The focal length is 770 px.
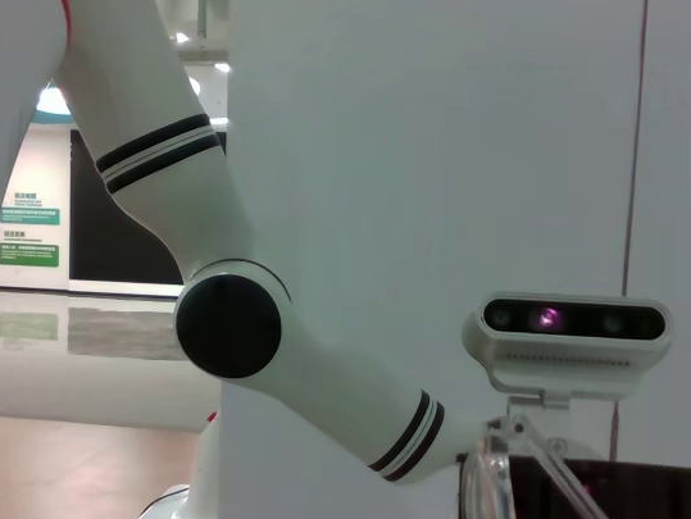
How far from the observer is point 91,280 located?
13.653ft

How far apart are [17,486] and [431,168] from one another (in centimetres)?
233.8

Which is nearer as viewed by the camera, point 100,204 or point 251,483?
point 251,483

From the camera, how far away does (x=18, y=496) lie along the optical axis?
249.1 centimetres

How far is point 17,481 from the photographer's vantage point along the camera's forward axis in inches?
102.30

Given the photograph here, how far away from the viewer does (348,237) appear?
0.739 metres

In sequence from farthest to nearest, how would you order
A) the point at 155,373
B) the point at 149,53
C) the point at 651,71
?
the point at 155,373 > the point at 651,71 > the point at 149,53

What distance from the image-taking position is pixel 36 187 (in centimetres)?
422.9

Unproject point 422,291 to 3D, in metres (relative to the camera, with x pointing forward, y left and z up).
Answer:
(0.728, -0.072, -0.030)

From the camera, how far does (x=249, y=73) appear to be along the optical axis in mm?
751

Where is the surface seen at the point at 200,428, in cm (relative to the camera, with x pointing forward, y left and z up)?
(312.5, 58.7, -68.7)

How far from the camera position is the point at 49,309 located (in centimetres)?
432.7

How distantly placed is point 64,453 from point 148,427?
1.203 ft

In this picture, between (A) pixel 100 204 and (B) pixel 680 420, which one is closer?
(B) pixel 680 420

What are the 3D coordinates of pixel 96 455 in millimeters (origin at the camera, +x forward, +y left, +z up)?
(2844, 917, -724)

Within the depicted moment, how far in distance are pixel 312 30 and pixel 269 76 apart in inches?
2.29

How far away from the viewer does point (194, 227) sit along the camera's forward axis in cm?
41.8

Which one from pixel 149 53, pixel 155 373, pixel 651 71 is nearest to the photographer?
pixel 149 53

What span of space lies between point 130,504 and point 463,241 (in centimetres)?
209.6

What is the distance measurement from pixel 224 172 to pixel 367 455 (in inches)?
7.12

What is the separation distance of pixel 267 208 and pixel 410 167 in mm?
144

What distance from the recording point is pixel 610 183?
2.285 ft
